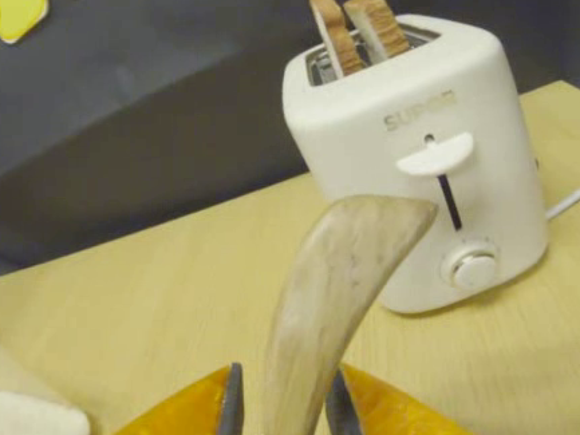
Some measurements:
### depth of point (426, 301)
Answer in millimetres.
265 millimetres

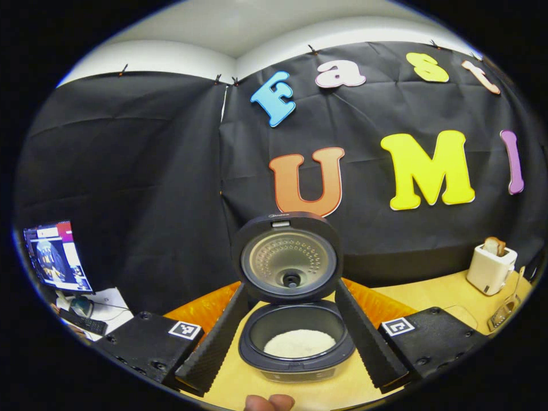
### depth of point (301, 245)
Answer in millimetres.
303 millimetres

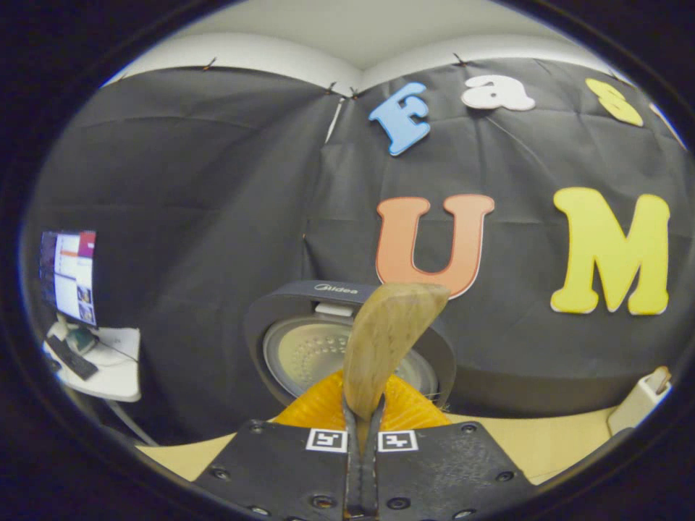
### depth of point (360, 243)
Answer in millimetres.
756 millimetres

